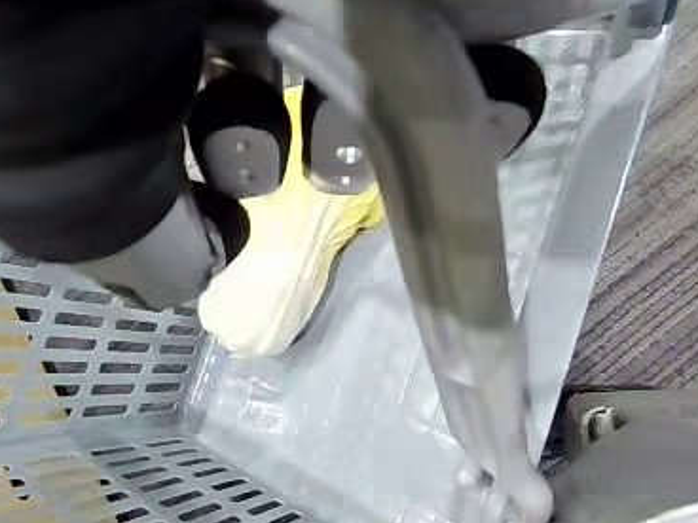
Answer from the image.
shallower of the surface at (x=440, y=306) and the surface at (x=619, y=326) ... the surface at (x=440, y=306)
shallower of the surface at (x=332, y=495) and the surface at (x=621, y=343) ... the surface at (x=332, y=495)
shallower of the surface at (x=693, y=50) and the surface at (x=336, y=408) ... the surface at (x=336, y=408)
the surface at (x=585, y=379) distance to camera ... 55.0 centimetres
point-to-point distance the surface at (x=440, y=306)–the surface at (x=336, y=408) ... 30.1 centimetres
